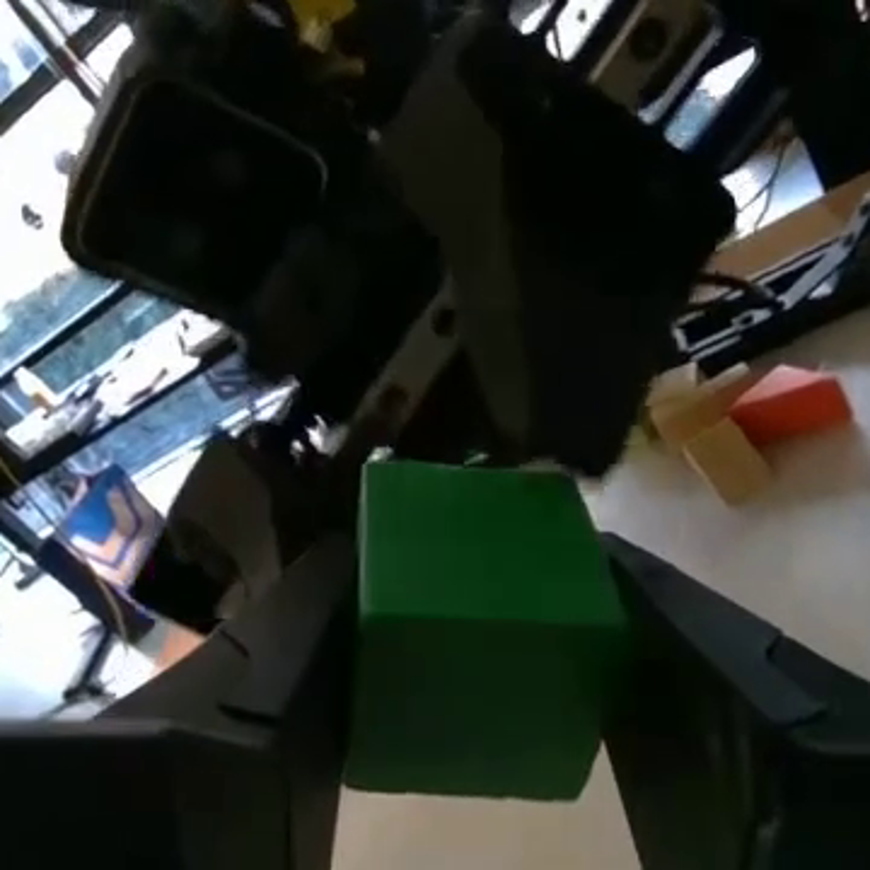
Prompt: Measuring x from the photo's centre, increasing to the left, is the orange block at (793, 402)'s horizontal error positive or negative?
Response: negative

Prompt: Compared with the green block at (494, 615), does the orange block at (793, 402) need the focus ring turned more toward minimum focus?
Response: no

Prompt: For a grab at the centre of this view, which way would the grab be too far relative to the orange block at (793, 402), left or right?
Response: left

